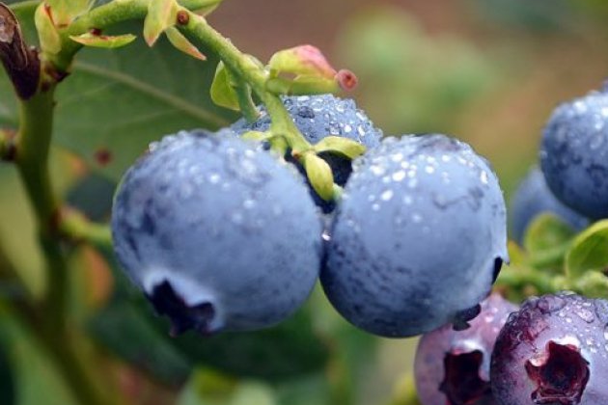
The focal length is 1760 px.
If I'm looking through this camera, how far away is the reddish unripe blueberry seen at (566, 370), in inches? 5.5 inches
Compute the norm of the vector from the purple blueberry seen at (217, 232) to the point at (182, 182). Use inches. 0.2 inches
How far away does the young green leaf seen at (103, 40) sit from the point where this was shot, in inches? 5.5 inches
